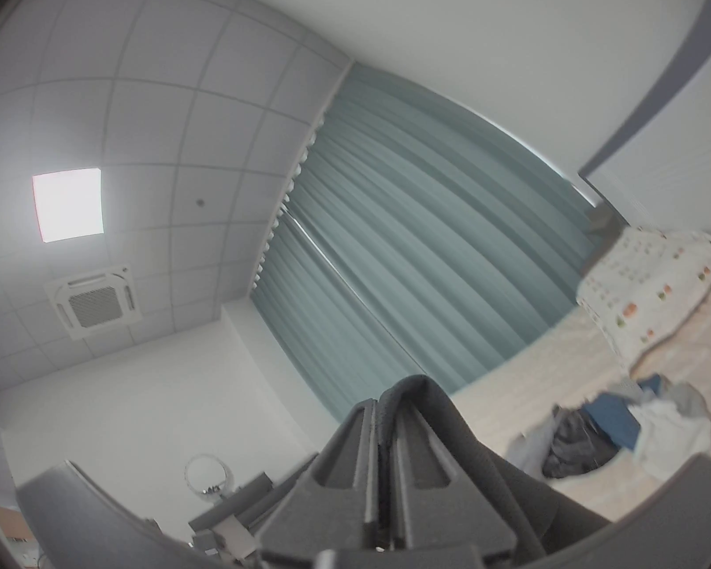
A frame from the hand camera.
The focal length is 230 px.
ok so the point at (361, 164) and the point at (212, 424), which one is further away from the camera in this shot the point at (212, 424)
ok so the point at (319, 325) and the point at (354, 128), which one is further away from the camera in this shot the point at (319, 325)
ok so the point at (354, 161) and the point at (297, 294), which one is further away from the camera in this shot the point at (297, 294)
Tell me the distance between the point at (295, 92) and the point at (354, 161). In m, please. 0.82 metres
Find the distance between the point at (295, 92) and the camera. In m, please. 1.57 metres
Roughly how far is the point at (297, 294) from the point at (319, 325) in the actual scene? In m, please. 0.44 metres
